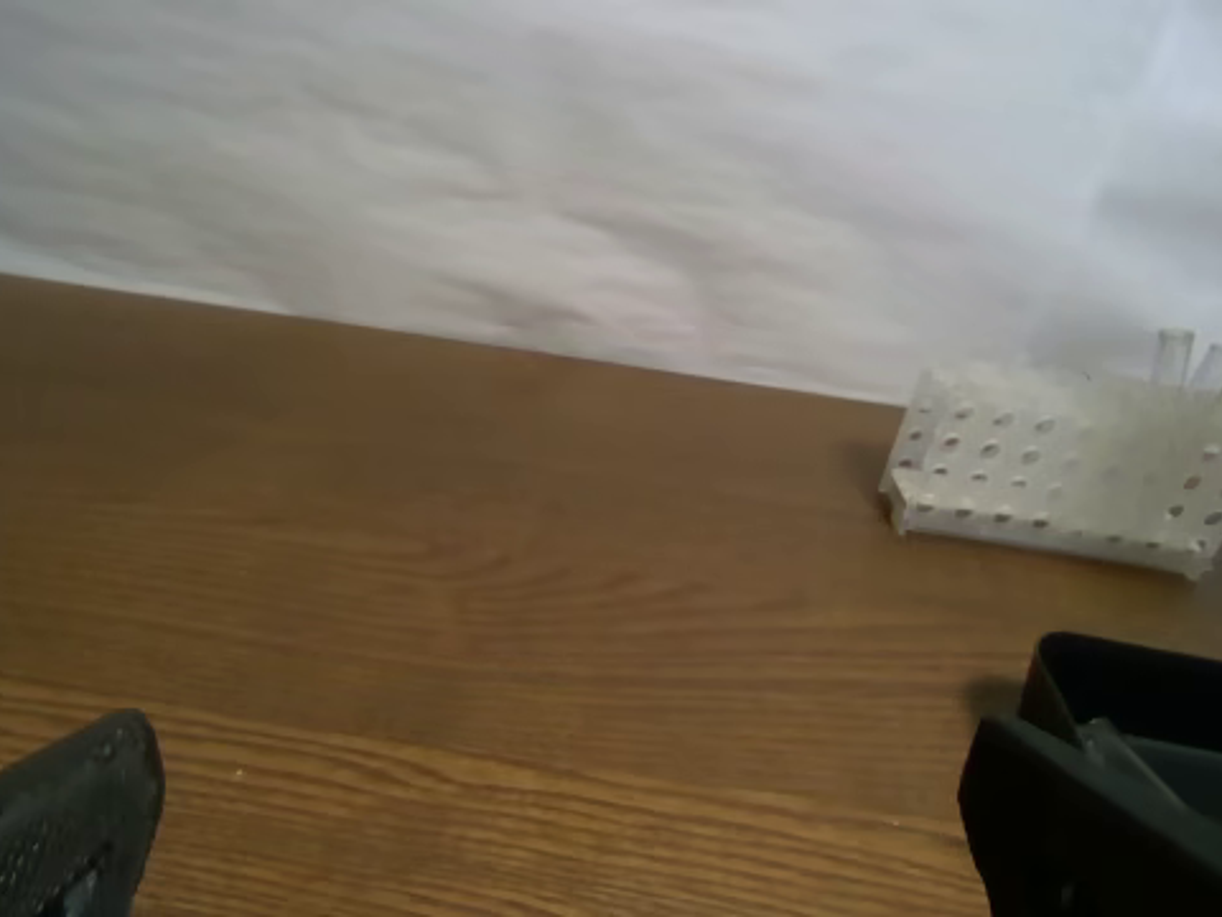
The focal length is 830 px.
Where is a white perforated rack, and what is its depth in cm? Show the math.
Position in the image: (1095, 467)
Opposite edges: (1071, 550), (1098, 379)
Apparent size = sqrt((1098 - 1071)^2 + (550 - 379)^2) = 173 px
True size: about 9.8 cm
Distance = focal length * true size / apparent size = 830 * 9.8 / 173 = 47.0 cm
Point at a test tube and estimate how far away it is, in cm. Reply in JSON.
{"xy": [1174, 342], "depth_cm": 58.8}
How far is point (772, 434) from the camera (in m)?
0.566
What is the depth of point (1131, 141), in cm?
53.2
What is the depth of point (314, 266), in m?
0.627
